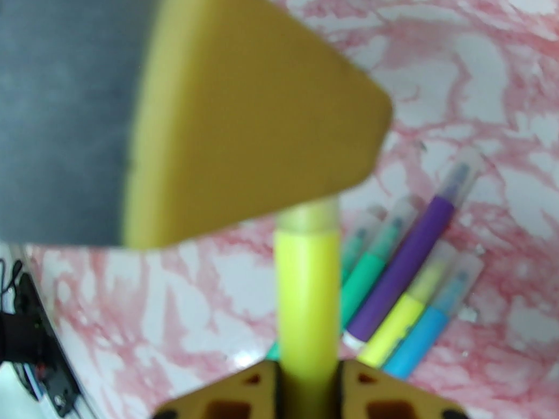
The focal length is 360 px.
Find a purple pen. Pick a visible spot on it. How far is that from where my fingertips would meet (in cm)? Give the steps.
Where the fingertips would meet: at (318, 381), depth ≈ 9.0 cm
Purple pen: at (455, 188), depth ≈ 19.4 cm
Ahead = object depth - fingertip depth = 19.4 - 9.0 = 10.4 cm
Right of the fingertips ≈ 8.1 cm
Down from the fingertips ≈ -5.7 cm
Straight-line distance = √(ahead² + right² + down²) = √(10.4² + 8.1² + (-5.7)²) = 14.4 cm
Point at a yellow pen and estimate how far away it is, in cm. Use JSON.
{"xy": [407, 309], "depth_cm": 18.1}
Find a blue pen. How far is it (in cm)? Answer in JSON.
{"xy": [445, 303], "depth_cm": 17.6}
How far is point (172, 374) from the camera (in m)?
0.236
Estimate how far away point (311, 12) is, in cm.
29.0
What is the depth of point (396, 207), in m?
0.207
